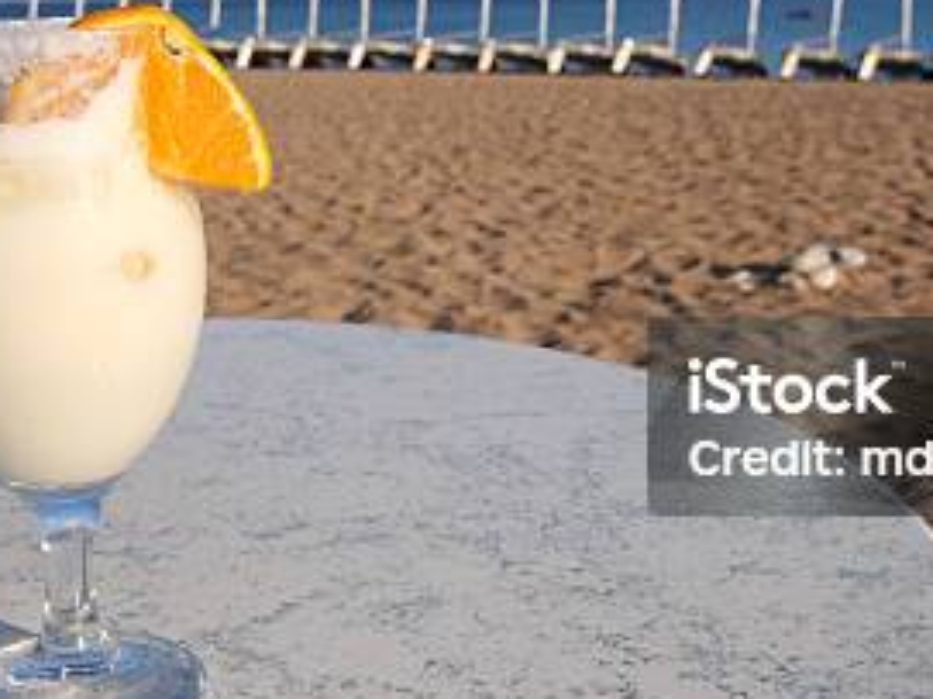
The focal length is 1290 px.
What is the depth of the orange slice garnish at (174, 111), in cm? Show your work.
Endpoints: (131, 4), (237, 194)
Physical span ≈ 11.8 cm
Span in pixels = √((237 - 131)² + (194 - 4)²) = 218 px
Depth = focal length × physical span / span in pixels = 1290 × 11.8 / 218 = 69.8 cm
